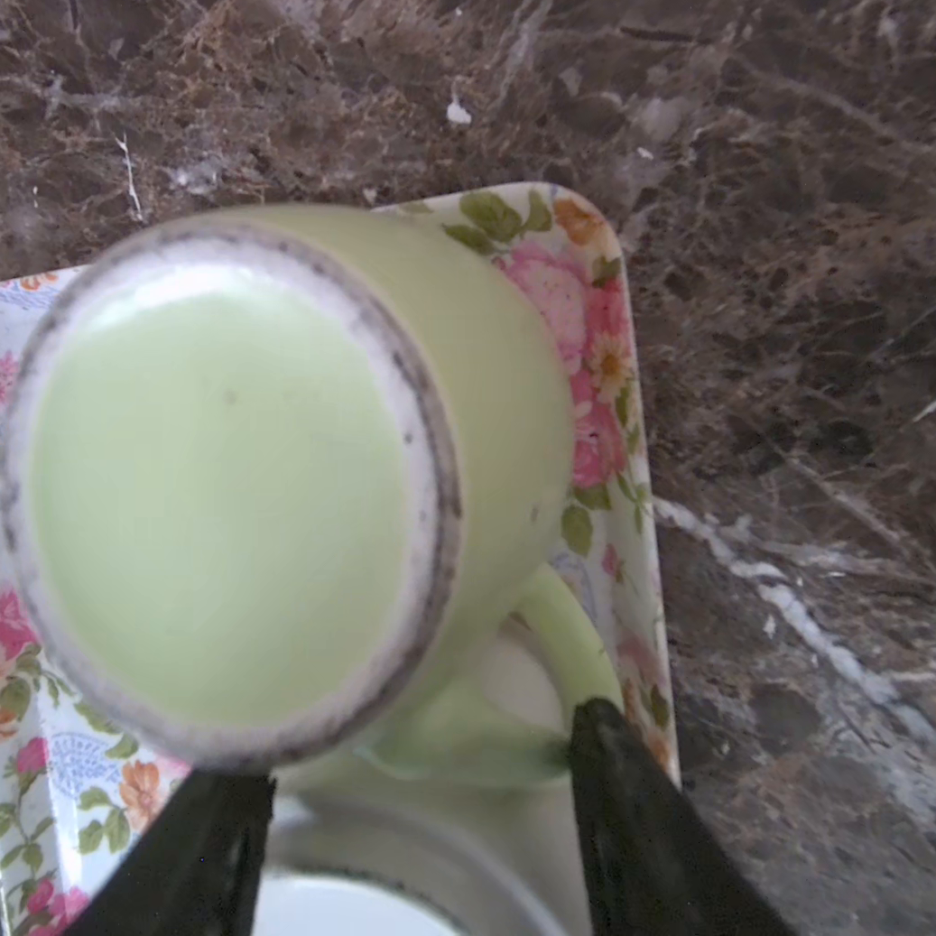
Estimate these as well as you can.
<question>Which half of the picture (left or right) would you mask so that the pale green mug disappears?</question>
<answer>left</answer>
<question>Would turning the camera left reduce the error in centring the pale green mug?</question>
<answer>yes</answer>
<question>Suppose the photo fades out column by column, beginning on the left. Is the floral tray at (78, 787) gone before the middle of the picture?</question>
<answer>yes</answer>
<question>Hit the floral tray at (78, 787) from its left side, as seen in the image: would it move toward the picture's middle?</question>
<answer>yes</answer>
